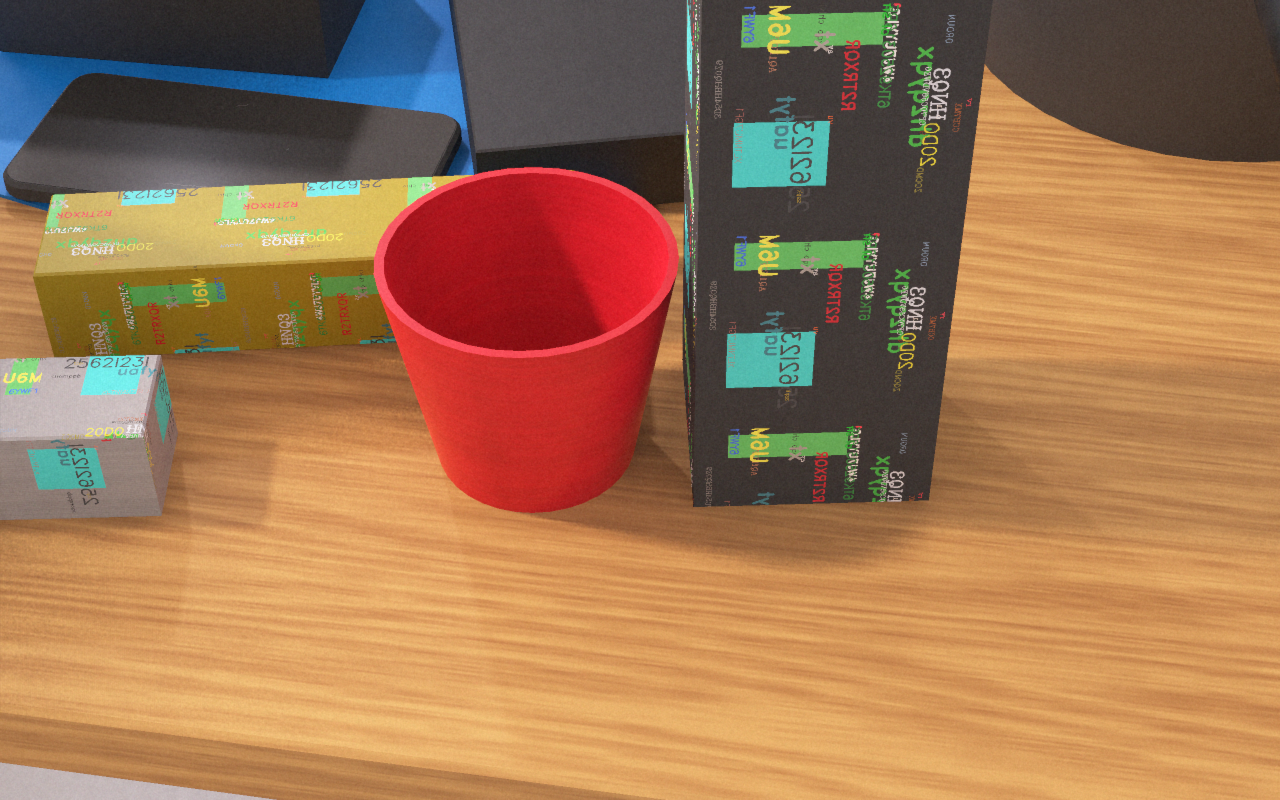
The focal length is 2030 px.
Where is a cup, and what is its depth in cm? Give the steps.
Location: (527, 295)
Edge pixels: (492, 171), (608, 488)
Size in the image = sqrt((608 - 492)^2 + (488 - 171)^2) = 338 px
Physical size ≈ 10.6 cm
Depth = focal length * physical size / size in the image = 2030 * 10.6 / 338 = 63.7 cm
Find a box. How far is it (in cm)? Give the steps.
Location: (218, 267)
Edge pixels: (250, 185), (258, 348)
Size in the image = sqrt((258 - 250)^2 + (348 - 185)^2) = 163 px
Physical size ≈ 5.6 cm
Depth = focal length * physical size / size in the image = 2030 * 5.6 / 163 = 69.7 cm
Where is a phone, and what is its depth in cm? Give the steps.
Location: (218, 140)
Edge pixels: (26, 141), (435, 113)
Size in the image = sqrt((435 - 26)^2 + (141 - 113)^2) = 410 px
Physical size ≈ 15.4 cm
Depth = focal length * physical size / size in the image = 2030 * 15.4 / 410 = 76.2 cm
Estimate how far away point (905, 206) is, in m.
0.558
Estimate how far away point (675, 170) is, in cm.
73.9
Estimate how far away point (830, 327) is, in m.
0.587
